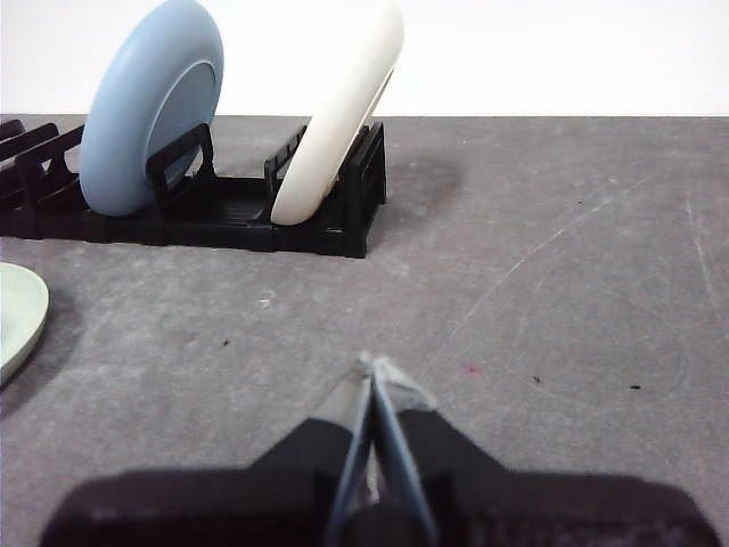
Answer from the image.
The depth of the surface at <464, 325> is three hundred forty-two millimetres.
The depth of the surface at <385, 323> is three hundred forty-nine millimetres.
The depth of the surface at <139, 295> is three hundred ninety-one millimetres.
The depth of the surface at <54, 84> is eight hundred forty-nine millimetres.
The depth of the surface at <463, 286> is three hundred eighty-one millimetres.
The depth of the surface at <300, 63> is seven hundred sixty-two millimetres.
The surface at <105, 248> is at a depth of four hundred fifty-six millimetres.
